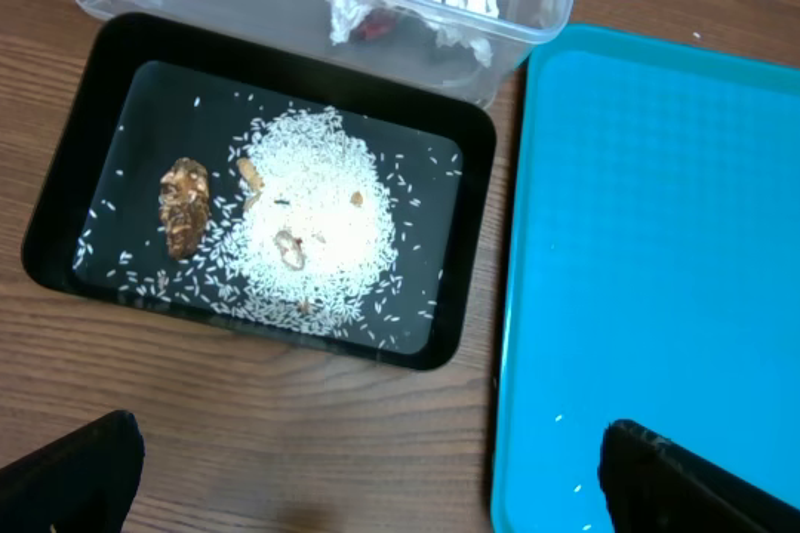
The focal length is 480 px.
[request] vertical offset of the black tray at (162,64) from the tool axis in the tool frame?
[reply] Up: 53 mm.
[request] How far must I translate sideways so my jaws align with the black tray at (162,64)?
[reply] Left: 152 mm.
[request] Need to know: does aligning with the teal tray at (673,326) require a leftward move of the jaws?
[reply] Nope.
